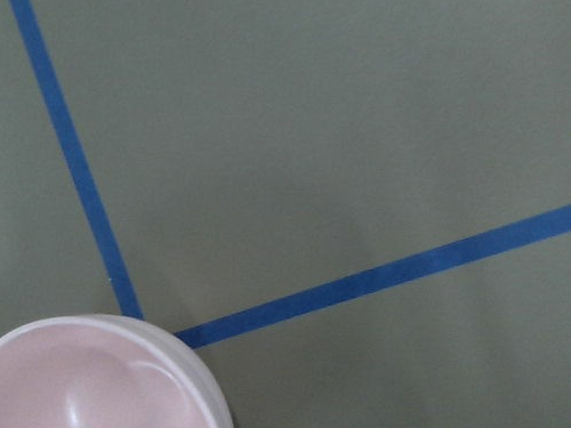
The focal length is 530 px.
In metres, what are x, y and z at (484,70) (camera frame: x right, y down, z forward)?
(0.079, -0.057, 0.214)

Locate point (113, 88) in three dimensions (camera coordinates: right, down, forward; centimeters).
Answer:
(-8.0, -5.9, 24.4)

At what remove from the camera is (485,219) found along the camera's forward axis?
0.218 meters

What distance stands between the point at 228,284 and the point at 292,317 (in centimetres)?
3.3

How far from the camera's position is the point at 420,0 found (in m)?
0.217

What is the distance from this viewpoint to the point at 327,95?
22.6cm

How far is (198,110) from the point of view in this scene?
237 mm

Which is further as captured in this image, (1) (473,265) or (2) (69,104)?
(2) (69,104)

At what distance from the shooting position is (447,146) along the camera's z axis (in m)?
0.219

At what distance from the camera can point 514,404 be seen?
221 mm

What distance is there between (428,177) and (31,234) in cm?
19.1

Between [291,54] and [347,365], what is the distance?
0.138 metres

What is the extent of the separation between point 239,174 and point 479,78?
4.16 inches

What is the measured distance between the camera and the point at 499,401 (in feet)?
0.730

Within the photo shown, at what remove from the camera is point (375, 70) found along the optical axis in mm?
222

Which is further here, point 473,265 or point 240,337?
point 240,337

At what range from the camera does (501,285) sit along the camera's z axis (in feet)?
0.714

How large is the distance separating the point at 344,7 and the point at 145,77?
0.306ft

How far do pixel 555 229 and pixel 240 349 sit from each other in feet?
0.465

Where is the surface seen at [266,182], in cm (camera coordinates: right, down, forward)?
(-0.8, -1.4, 23.3)

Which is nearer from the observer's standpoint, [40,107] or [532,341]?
[532,341]
